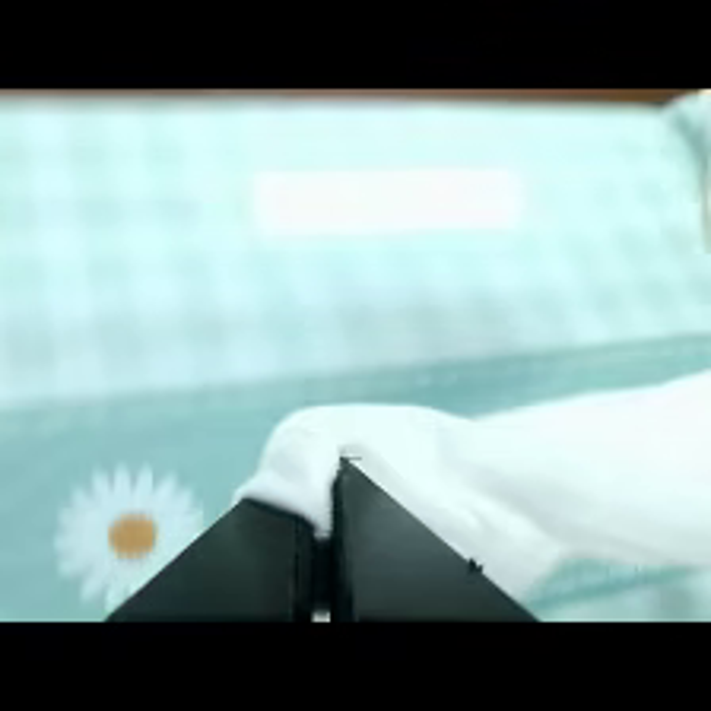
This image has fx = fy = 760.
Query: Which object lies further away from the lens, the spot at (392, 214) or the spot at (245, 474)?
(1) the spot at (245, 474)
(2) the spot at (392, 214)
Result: 2
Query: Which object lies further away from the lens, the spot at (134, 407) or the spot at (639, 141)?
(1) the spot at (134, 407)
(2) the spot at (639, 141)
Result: 2
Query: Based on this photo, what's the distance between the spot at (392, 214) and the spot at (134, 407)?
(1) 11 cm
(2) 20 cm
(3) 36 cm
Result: 3
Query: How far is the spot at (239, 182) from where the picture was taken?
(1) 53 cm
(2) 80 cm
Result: 2
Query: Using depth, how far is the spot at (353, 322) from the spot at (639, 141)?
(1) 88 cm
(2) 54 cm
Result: 2
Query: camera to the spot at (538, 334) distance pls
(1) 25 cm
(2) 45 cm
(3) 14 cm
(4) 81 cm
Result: 4
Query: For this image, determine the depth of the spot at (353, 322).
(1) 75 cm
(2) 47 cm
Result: 1
